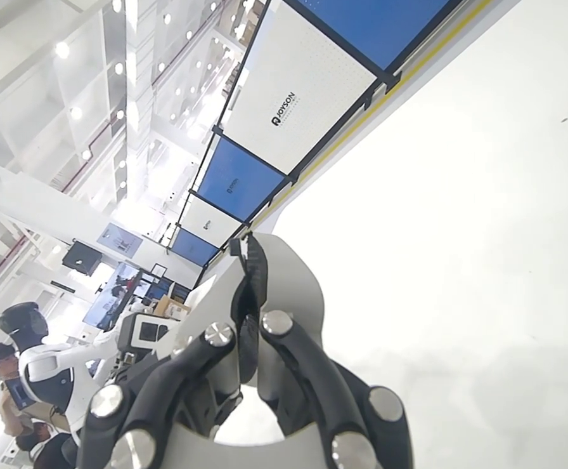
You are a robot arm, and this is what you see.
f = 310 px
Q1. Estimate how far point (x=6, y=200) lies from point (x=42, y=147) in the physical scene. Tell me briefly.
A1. My estimate is 5.2 ft.

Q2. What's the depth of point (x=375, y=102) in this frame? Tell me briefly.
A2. I'd say 8.0 ft.

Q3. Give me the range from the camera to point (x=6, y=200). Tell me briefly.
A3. I'd estimate 14.4 ft.

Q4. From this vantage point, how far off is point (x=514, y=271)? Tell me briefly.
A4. 0.6 ft, roughly.

